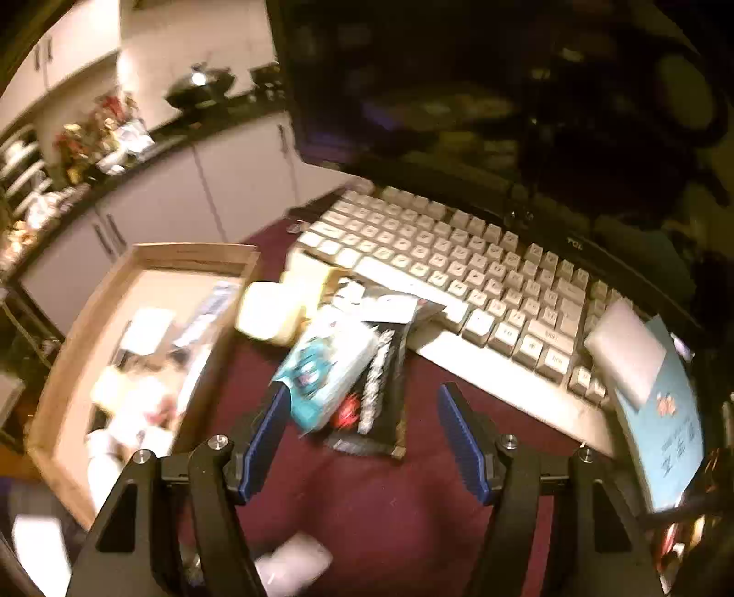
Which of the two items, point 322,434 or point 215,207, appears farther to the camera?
point 215,207

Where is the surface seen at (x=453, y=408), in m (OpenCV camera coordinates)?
(0.033, 0.036, 0.097)

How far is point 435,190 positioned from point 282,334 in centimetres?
21.1

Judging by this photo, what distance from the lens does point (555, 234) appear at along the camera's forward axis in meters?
0.22

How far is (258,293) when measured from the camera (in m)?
0.23

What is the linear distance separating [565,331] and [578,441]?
0.312ft

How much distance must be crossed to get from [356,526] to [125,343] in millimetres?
250

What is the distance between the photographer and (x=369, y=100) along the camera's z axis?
0.759ft

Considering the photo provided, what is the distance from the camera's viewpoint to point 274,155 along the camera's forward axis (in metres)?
0.97

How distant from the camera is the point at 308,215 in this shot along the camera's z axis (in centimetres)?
35.7

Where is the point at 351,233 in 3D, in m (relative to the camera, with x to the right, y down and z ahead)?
(-0.013, -0.080, 0.284)

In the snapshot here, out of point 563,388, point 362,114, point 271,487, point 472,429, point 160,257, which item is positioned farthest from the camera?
point 160,257

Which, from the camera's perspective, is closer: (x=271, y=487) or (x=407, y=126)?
(x=271, y=487)

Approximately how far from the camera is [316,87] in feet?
0.81

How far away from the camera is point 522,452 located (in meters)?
0.07

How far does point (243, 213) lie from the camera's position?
3.342 ft

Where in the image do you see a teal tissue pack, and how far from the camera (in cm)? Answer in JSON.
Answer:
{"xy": [330, 363], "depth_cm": 17.5}

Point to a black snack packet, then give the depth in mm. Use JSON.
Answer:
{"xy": [383, 395], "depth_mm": 177}

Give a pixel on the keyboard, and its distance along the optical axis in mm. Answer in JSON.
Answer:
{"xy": [459, 262], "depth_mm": 249}

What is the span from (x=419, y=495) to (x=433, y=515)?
0.02 meters
